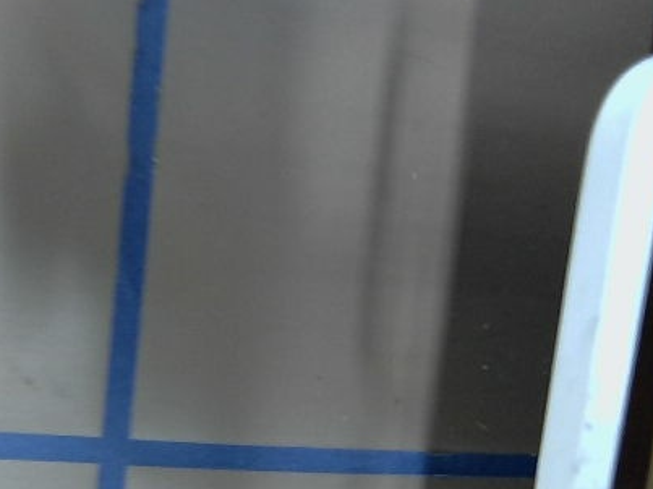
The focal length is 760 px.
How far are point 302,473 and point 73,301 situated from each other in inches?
4.32

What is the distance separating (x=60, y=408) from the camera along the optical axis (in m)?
0.266

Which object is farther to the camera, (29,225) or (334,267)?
(334,267)

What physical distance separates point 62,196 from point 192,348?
7.1 cm

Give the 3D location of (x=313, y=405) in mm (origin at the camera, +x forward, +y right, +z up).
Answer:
(290, -5, -62)

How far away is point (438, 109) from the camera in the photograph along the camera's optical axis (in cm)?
28.9

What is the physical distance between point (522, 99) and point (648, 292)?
0.129 m

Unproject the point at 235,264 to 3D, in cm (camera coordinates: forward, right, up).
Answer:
(27.6, -3.3, -0.7)

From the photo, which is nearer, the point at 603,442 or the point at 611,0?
the point at 603,442

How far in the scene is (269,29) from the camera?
26.9 cm

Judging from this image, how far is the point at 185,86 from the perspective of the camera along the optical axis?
0.866 feet

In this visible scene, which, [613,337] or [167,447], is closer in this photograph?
[613,337]

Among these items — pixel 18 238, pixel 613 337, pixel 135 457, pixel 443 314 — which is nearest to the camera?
pixel 613 337

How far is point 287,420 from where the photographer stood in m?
0.289

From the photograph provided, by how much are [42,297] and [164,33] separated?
10.1cm

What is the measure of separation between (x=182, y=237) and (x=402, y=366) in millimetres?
100

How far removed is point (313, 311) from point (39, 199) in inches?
4.17

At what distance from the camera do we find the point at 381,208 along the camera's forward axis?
28.8cm

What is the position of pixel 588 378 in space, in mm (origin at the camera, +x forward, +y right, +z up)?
(133, 45, -23)

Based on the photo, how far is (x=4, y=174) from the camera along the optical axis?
0.251m

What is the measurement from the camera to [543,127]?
0.302 meters

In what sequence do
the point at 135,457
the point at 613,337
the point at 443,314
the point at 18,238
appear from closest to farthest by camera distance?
the point at 613,337 < the point at 18,238 < the point at 135,457 < the point at 443,314

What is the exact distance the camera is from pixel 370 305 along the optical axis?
0.957 ft
